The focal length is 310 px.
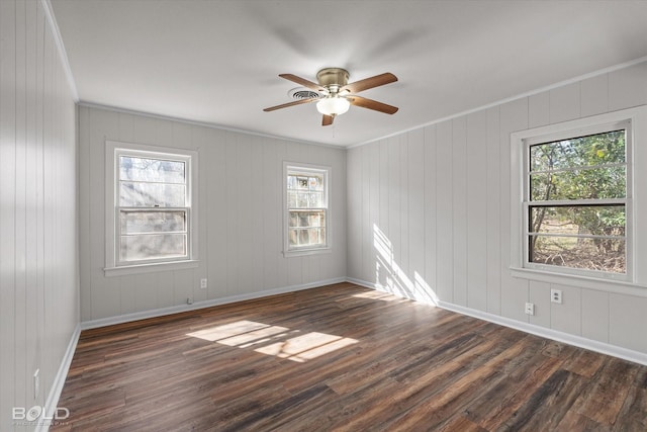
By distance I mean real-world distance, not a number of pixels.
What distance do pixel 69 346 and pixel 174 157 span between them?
243 centimetres

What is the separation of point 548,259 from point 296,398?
2960mm

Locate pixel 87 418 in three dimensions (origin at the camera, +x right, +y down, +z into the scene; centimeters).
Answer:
(-153, 131, 200)

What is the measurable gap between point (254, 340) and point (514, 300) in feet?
9.52

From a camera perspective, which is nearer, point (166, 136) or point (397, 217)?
point (166, 136)

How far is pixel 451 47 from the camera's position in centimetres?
241

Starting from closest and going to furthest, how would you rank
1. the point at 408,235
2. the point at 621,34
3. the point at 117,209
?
the point at 621,34 → the point at 117,209 → the point at 408,235

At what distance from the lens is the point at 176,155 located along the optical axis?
419 centimetres

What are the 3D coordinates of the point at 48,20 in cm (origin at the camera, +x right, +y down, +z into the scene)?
(-177, -125, 199)

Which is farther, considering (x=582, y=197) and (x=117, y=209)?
(x=117, y=209)

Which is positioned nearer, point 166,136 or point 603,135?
point 603,135

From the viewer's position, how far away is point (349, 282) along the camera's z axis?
5816 mm

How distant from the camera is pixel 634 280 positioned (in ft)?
8.89

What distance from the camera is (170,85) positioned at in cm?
311

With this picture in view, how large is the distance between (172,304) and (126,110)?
2.52m

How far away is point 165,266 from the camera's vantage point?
4.07m

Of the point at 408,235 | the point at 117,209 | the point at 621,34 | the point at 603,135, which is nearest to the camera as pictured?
the point at 621,34

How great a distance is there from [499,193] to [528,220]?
41cm

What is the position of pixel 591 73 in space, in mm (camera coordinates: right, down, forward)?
(2494, -1324, 2877)

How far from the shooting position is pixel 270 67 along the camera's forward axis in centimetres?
273

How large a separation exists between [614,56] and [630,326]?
2.32 metres

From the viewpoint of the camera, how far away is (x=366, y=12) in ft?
6.64

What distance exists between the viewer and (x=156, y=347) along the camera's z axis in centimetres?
306
